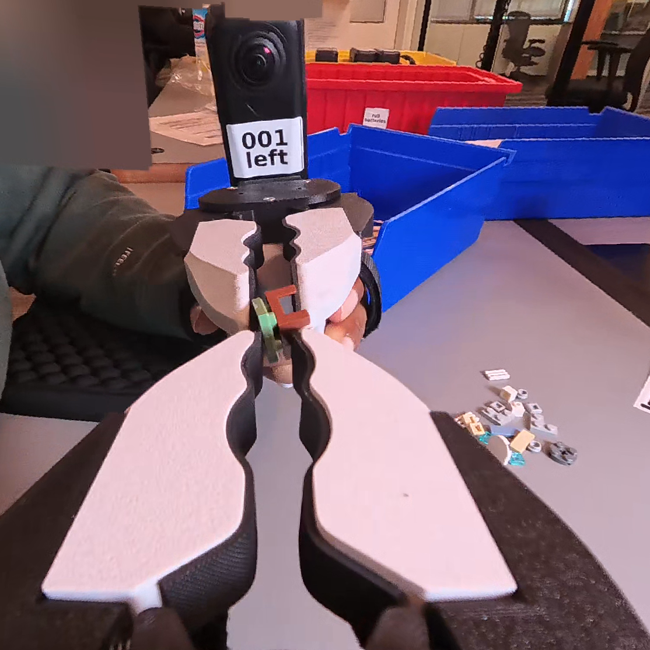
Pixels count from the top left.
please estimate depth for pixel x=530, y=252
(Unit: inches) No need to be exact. Approx. 23 inches.
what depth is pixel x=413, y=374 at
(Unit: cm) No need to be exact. Approx. 37 centimeters.
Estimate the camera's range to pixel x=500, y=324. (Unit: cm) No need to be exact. Approx. 44 centimeters.
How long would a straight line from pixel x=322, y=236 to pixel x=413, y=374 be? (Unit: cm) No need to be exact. Approx. 21 centimeters.
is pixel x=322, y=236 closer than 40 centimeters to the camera Yep.
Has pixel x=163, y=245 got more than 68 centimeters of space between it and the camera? Nope.
